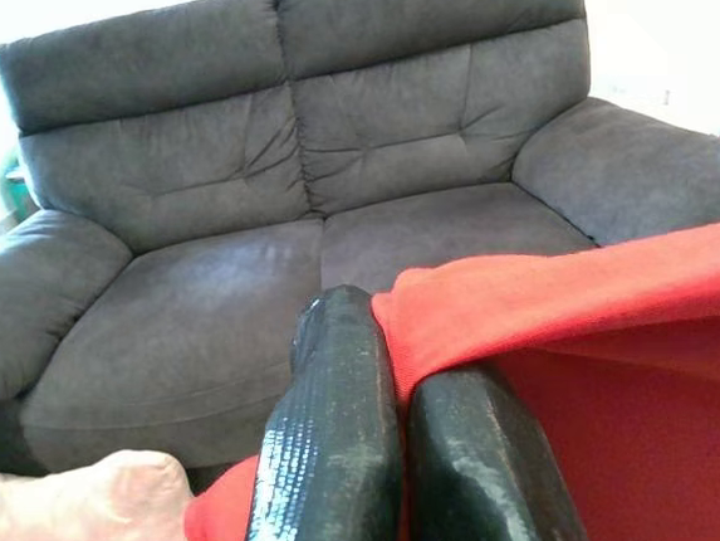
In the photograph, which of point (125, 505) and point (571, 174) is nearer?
point (125, 505)

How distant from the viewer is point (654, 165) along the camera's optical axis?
31.55 inches

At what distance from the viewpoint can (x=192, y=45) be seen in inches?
40.72

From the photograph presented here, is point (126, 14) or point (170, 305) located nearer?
point (170, 305)

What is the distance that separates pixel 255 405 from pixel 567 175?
2.158 ft

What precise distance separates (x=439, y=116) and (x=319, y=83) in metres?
0.262

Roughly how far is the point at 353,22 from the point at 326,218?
0.403 metres

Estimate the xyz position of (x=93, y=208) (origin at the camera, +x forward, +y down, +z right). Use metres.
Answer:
(1.094, -0.135, -0.577)

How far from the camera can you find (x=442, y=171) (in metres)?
1.080

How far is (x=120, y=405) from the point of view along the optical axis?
750mm

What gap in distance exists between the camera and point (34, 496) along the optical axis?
0.736m

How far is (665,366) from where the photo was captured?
7.7cm

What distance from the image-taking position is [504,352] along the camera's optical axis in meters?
0.069

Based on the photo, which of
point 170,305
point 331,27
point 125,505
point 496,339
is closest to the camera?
point 496,339

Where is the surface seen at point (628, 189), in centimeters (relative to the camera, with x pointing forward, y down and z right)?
(79.8, -12.6, 41.7)

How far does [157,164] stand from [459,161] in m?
0.641

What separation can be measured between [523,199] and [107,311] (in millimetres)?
785

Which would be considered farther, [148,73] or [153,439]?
[148,73]

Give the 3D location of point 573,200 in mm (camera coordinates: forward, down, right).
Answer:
(878, -119, 364)

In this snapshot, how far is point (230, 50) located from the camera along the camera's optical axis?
104.5cm

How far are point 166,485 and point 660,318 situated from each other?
2.654 ft

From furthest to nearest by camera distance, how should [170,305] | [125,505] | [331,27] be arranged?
[331,27] > [170,305] > [125,505]

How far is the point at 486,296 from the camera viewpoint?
7.2 centimetres
